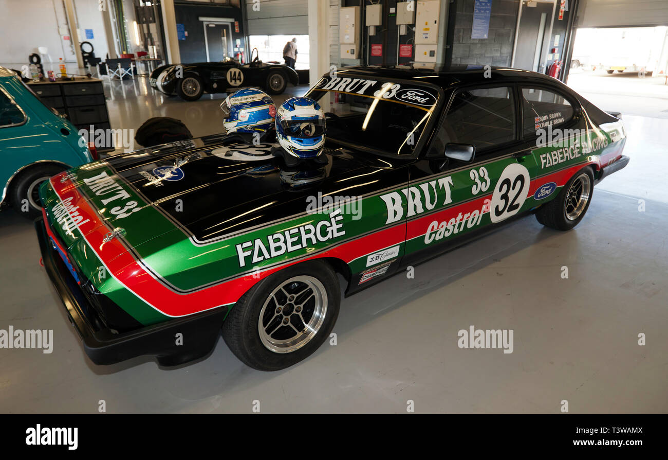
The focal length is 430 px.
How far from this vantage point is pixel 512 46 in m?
8.26

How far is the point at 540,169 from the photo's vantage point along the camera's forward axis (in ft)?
10.6

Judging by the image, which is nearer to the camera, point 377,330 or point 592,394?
point 592,394

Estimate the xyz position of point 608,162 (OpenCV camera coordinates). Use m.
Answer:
(2.52, -0.62, 3.96)

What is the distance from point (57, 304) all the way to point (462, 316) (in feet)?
8.59

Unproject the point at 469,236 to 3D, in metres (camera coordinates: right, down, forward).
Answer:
(0.93, 0.04, 2.97)

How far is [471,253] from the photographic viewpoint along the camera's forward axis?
11.7 feet

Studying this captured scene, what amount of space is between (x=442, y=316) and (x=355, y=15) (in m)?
7.06

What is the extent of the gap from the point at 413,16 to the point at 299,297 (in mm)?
6728

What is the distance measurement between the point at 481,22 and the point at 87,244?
7.46 meters

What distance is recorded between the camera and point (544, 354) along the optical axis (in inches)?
97.0

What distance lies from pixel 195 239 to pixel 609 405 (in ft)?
6.98

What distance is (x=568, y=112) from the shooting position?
11.6 ft

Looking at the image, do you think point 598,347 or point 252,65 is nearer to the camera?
point 598,347

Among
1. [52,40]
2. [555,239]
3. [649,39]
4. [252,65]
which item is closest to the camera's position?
[555,239]

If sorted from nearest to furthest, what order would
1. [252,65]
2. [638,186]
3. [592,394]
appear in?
[592,394] → [638,186] → [252,65]

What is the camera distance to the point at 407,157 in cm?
254

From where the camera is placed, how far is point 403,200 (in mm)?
2434

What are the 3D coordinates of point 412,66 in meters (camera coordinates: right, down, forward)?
(0.59, -1.22, 3.23)

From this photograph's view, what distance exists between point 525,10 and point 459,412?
27.8 ft

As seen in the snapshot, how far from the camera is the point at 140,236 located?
187cm

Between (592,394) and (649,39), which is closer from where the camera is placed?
(592,394)
